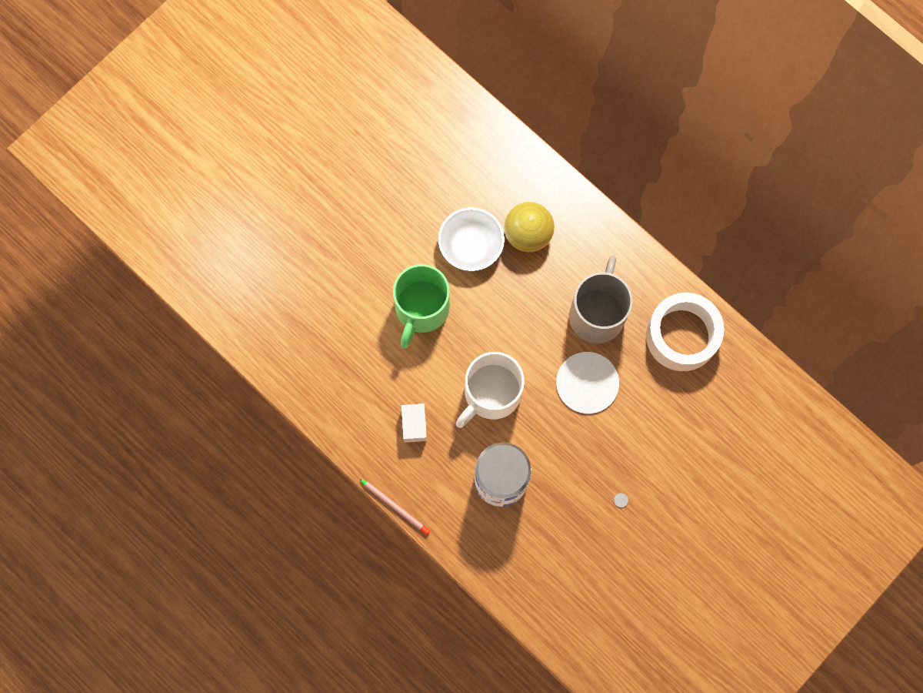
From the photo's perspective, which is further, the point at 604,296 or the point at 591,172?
the point at 591,172

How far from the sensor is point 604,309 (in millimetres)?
2020

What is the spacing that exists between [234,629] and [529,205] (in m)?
1.251

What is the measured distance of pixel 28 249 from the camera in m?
2.989

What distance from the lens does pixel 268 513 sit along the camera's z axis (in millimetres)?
2868

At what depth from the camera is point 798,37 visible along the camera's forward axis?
1.770 meters

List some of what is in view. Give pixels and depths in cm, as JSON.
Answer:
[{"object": "coaster", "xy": [588, 383], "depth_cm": 199.6}, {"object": "pen", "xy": [395, 507], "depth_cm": 195.2}]

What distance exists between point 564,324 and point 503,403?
0.145m

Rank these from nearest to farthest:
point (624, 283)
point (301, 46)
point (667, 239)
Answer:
point (624, 283) < point (301, 46) < point (667, 239)

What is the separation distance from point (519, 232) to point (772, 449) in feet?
1.532

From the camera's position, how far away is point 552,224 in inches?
78.67

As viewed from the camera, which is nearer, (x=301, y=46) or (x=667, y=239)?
(x=301, y=46)

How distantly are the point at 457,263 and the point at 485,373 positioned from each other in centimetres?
16.3

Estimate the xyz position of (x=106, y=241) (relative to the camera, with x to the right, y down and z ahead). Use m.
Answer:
(-0.514, -0.152, 2.044)

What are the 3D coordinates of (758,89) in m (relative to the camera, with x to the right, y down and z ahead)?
(0.412, -0.355, 1.956)

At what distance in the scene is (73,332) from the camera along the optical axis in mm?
2950

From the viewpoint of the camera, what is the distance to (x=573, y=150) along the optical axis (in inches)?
106.58

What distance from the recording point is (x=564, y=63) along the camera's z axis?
2.405m
